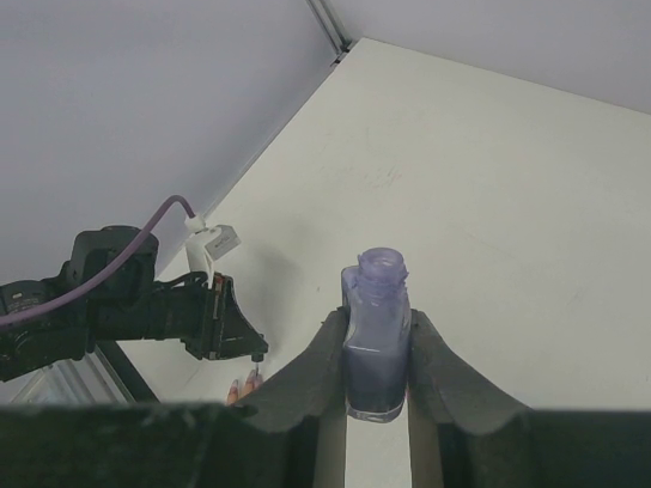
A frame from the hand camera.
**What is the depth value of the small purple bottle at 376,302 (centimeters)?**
Maybe 12 centimeters.

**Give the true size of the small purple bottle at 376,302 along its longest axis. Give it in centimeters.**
Around 5 centimeters, longest side.

